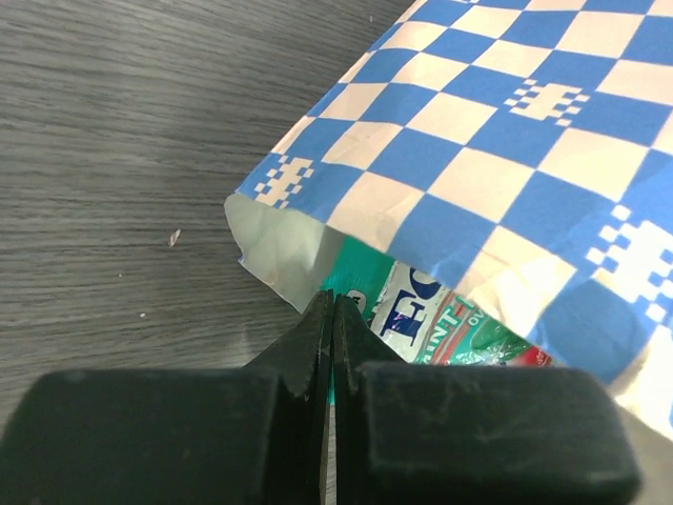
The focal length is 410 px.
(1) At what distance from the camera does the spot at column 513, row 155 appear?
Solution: 6.3 centimetres
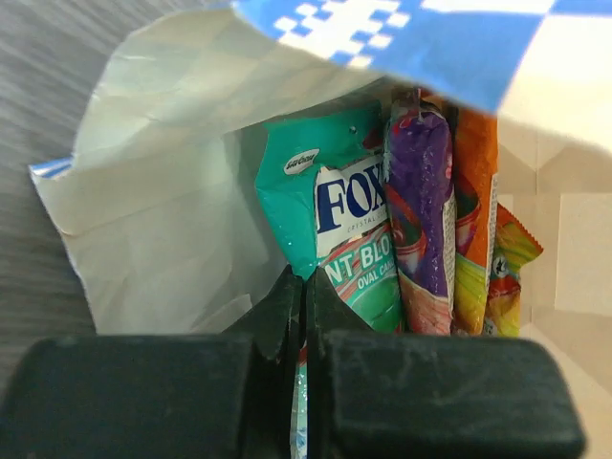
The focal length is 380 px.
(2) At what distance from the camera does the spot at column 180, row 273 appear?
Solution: 11.1 centimetres
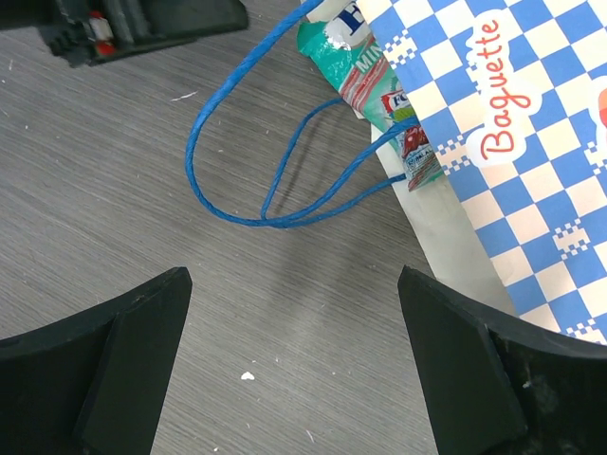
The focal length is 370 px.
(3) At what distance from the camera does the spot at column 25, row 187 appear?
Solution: 34.1 centimetres
